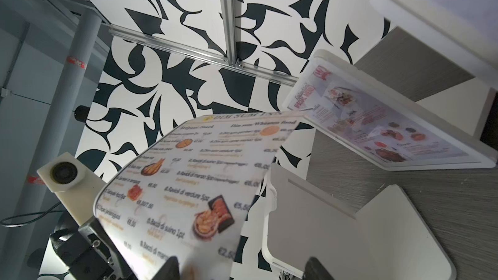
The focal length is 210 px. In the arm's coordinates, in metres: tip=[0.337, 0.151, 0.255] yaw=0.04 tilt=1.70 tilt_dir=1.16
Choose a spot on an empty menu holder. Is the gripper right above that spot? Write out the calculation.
Empty menu holder: at (347, 232)
Spot straight below the gripper: (249, 266)
Gap right in the picture ≈ -0.030 m, ignoring height (the point only appears right of the landing spot because of the viewpoint)
Gap up in the picture ≈ 0.245 m
Picture right, in the arm's axes = (cos(yaw), sin(yaw)) = (cos(0.04), sin(0.04)) = (0.999, 0.040)
Picture up, in the arm's axes = (-sin(yaw), cos(yaw)) = (-0.040, 0.999)
Move = gap right × picture right + gap up × picture up = -0.030 × (0.999, 0.040) + 0.245 × (-0.040, 0.999) = (-0.040, 0.244) m
New position = tip + move = (0.337, 0.151) + (-0.040, 0.244) = (0.297, 0.395) m
Length of the move = √((-0.040)² + 0.244²) = 0.247 m
Lined up (within 0.02 m)? 0.247 ≥ 0.02, so no
